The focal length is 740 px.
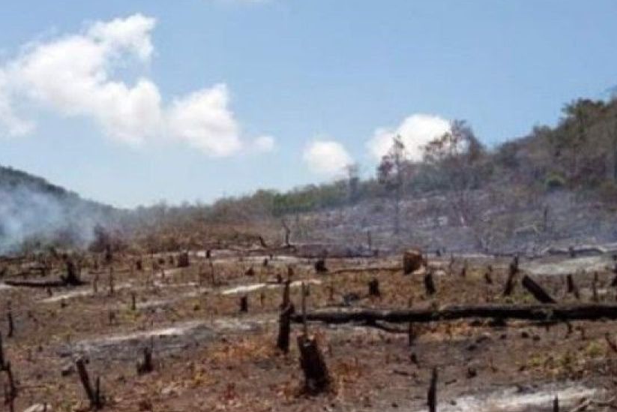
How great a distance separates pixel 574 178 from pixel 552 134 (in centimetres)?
1225

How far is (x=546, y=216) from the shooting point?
112ft

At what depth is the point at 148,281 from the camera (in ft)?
73.3

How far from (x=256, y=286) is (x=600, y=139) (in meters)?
37.3

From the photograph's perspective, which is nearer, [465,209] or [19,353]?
[19,353]

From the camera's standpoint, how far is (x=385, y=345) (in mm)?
11902

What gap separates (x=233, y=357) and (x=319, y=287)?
8.25 metres

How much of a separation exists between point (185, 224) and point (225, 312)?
27632mm

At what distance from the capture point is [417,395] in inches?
351

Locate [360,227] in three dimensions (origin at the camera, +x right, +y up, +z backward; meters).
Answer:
(2.99, -1.27, -42.75)

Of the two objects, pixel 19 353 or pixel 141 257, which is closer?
pixel 19 353

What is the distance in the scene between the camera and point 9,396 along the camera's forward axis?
10.6 meters

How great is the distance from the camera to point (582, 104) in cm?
5553

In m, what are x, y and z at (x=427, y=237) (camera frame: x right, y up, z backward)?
(5.97, -1.59, -37.15)

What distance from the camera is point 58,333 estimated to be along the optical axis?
50.7ft

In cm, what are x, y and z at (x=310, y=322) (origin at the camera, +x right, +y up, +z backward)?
(4, -222, -1398)

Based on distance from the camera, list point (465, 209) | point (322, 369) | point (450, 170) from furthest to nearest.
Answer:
point (450, 170), point (465, 209), point (322, 369)

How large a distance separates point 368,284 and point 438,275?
2258mm

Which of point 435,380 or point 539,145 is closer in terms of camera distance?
point 435,380

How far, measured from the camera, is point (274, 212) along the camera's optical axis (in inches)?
2151

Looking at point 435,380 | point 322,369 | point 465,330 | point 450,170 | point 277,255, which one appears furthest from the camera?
point 450,170

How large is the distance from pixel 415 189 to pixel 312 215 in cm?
770

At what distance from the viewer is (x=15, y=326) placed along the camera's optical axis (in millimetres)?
16605
